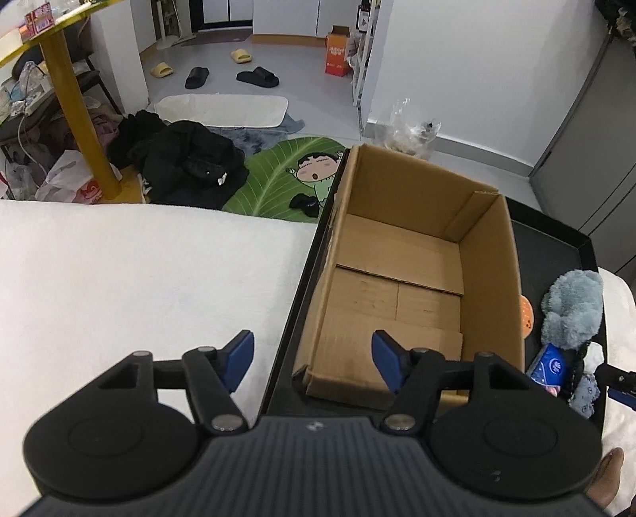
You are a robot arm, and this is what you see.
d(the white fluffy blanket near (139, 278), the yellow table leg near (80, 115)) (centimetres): 73.0
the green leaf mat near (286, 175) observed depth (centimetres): 100.5
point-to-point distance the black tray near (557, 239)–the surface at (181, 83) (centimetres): 185.9
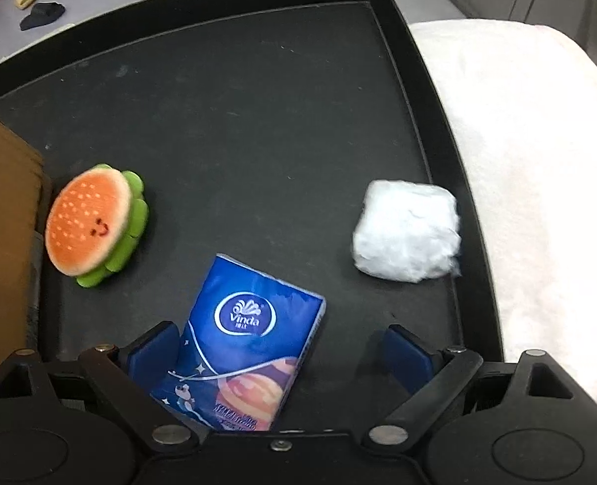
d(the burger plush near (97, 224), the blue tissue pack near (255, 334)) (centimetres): 9.1
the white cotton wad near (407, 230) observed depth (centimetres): 14.9
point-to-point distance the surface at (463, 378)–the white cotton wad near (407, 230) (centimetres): 8.2
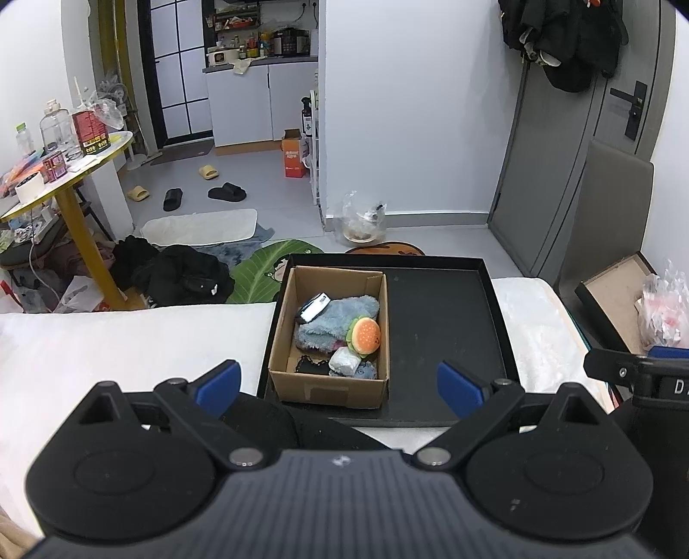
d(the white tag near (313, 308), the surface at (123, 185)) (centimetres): 246.3
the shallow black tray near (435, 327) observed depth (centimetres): 56.1
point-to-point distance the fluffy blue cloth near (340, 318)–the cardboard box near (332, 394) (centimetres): 11.9
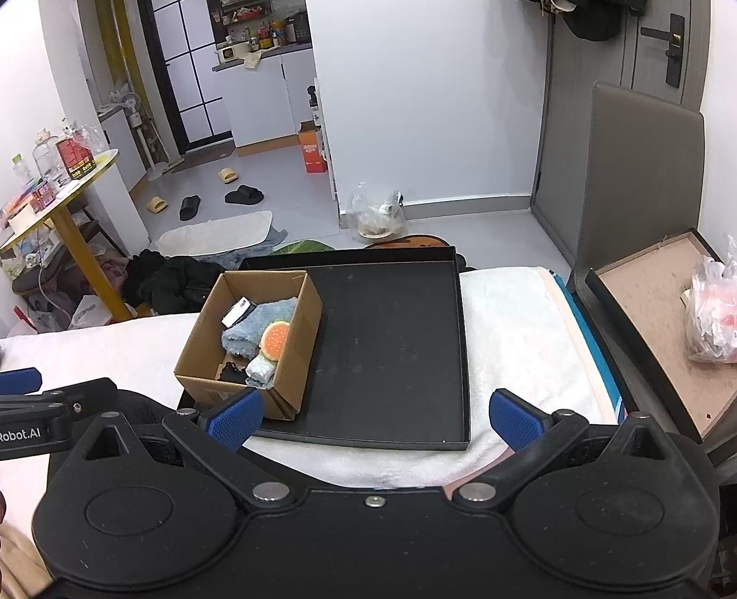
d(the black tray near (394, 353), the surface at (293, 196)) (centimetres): 153.5
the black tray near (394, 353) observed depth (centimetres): 51.5
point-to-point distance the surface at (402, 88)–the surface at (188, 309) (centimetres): 114.2
